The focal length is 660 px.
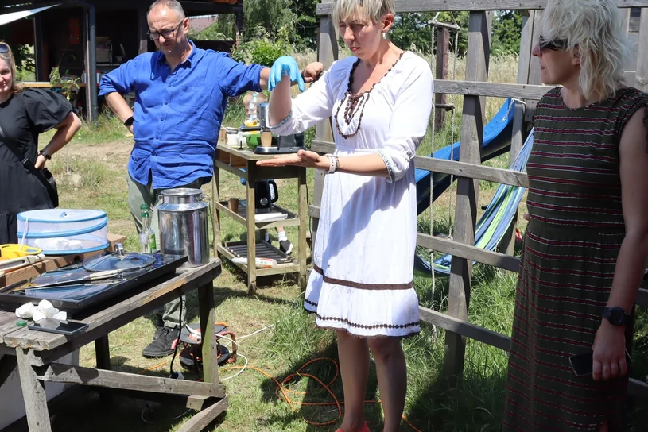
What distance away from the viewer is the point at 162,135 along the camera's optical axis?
3.74m

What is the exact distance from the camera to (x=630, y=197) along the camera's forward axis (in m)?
1.72

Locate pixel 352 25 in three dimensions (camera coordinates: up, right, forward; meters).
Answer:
(0.66, 0.10, 2.26)

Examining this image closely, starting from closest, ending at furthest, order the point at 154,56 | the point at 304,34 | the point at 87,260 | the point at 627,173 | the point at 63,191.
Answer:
the point at 627,173
the point at 87,260
the point at 154,56
the point at 63,191
the point at 304,34

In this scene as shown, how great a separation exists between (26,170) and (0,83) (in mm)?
452

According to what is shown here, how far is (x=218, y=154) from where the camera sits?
5735mm

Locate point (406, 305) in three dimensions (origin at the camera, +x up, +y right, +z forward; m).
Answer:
(-0.32, 0.30, 2.40)

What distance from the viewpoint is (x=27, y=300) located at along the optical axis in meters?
2.27

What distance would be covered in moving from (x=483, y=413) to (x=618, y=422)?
39.2 inches

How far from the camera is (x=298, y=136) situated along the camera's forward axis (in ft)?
16.5

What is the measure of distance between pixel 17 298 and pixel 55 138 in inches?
67.0

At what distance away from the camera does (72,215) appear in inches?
112

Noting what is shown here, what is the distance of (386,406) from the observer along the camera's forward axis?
101 inches

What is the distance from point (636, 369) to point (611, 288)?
62.6 inches

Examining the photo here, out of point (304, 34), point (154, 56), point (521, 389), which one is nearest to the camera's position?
point (521, 389)

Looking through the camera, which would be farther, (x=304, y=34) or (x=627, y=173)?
(x=304, y=34)

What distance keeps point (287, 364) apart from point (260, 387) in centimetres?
24

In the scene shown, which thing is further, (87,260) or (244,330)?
(244,330)

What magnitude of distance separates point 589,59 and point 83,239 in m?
2.09

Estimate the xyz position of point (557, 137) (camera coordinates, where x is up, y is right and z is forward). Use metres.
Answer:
(0.23, 0.68, 1.88)

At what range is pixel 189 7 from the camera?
44.3 ft

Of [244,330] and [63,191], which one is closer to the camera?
[244,330]

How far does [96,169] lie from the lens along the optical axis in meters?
8.57
